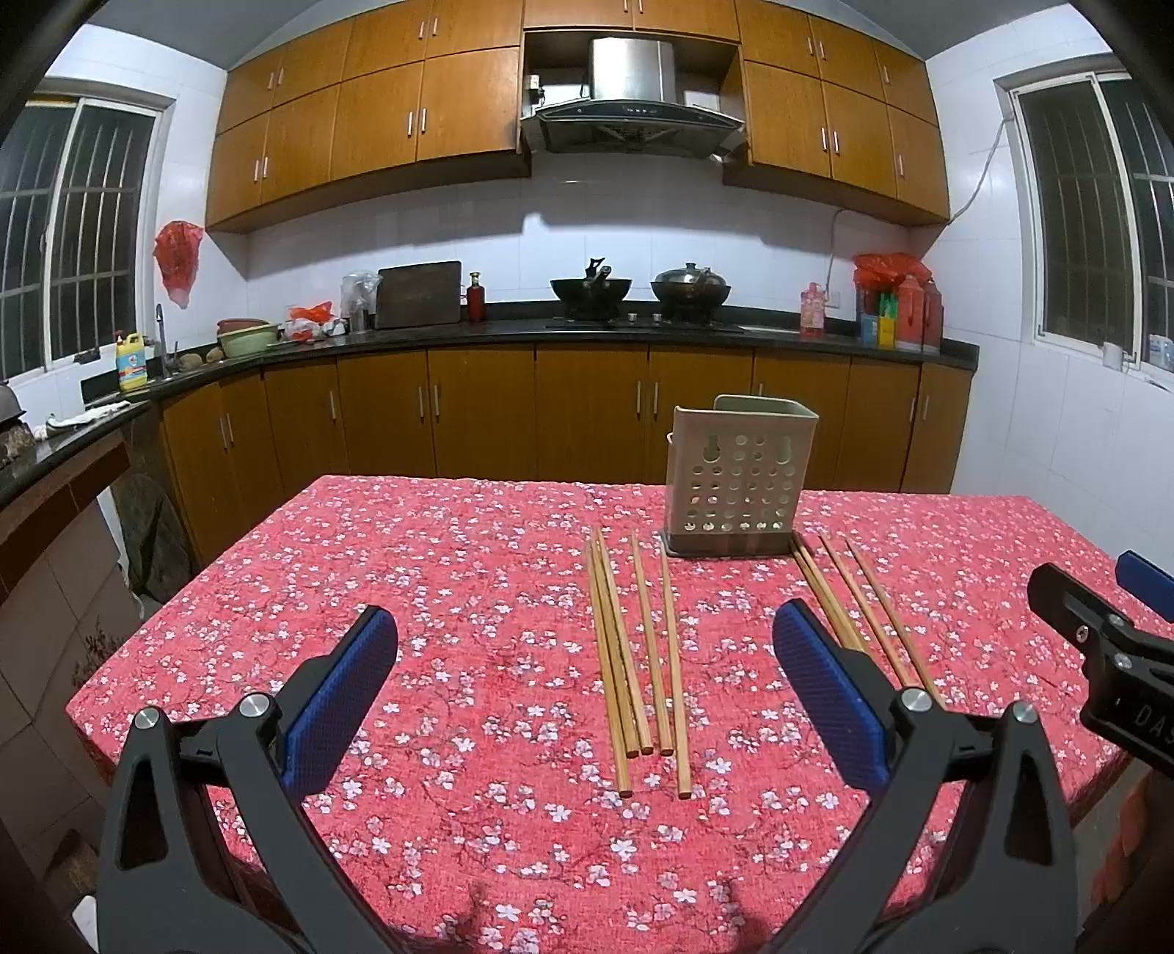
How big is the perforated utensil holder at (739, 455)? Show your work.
Physical size: about 15.6 cm
Edges: (737, 556), (745, 396)
Apparent size = sqrt((745 - 737)^2 + (556 - 396)^2) = 160 px
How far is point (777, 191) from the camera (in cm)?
170.3
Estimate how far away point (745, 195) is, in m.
1.739
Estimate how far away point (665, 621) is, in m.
0.332
